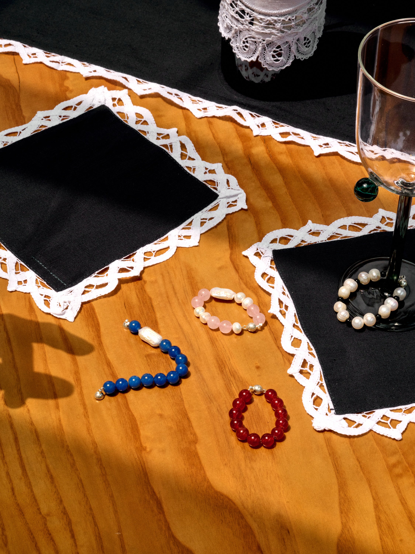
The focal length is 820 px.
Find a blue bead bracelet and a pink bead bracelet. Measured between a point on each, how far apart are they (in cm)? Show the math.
Blue bead bracelet: pixel (147, 376), depth ≈ 48.7 cm
Pink bead bracelet: pixel (225, 323), depth ≈ 51.3 cm
Gap across the image ≈ 5.6 cm
Depth gap = 51.3 - 48.7 = 2.6 cm
Distance = sqrt(gap across the image^2 + depth gap^2) = sqrt(5.6^2 + 2.6^2) = 6.2 cm
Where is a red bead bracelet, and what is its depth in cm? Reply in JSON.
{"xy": [254, 436], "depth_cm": 46.2}
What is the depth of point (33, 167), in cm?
60.7
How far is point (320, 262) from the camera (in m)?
0.539
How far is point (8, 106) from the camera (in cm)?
66.4
